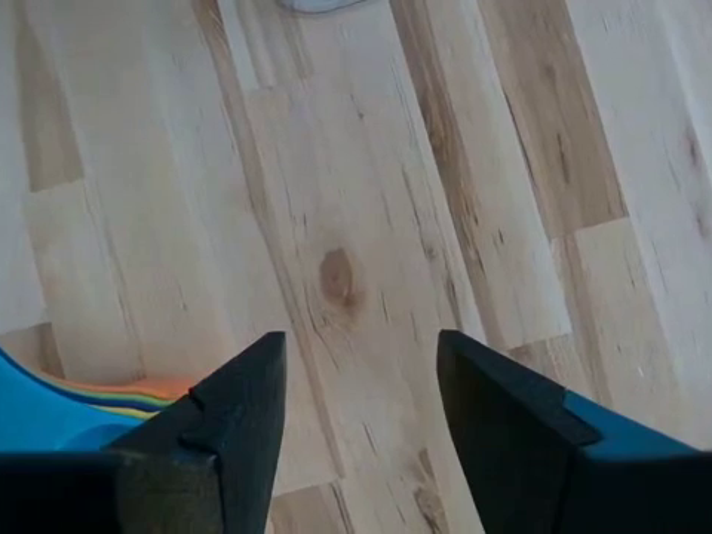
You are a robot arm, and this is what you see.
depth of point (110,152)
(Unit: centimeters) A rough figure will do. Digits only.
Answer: 25
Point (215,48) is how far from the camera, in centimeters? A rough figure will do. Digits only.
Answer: 25
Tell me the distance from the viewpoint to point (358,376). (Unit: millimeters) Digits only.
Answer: 251
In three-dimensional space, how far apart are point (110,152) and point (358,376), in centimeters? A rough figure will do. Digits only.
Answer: 18
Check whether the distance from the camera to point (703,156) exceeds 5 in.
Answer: yes
